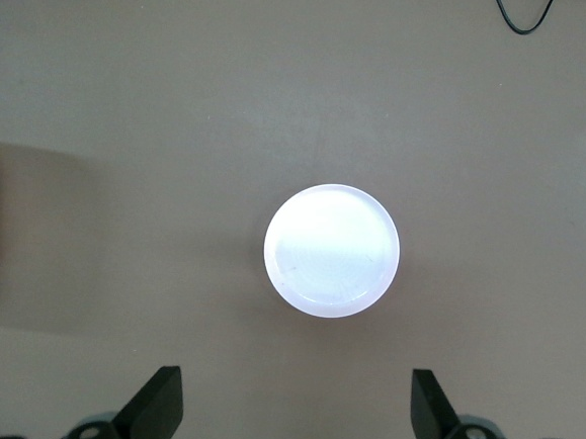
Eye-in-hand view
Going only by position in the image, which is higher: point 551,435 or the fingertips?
the fingertips

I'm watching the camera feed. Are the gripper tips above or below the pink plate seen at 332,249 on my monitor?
below

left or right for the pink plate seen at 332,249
right

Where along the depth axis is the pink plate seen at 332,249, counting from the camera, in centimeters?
54.8

